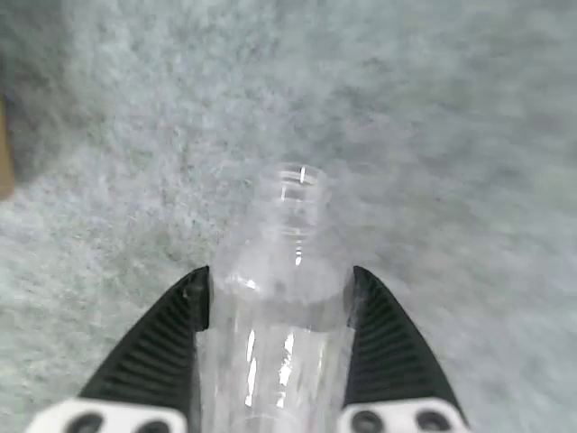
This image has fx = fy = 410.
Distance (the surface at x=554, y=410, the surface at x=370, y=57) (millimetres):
201
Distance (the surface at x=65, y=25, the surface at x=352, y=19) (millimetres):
96
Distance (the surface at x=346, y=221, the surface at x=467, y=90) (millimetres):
65
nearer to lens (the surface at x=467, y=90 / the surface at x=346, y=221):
surface at x=467, y=90
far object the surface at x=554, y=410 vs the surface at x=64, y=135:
surface at x=554, y=410
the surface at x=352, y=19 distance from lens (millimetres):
135
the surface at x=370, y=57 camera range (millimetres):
139
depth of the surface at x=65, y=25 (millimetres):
136
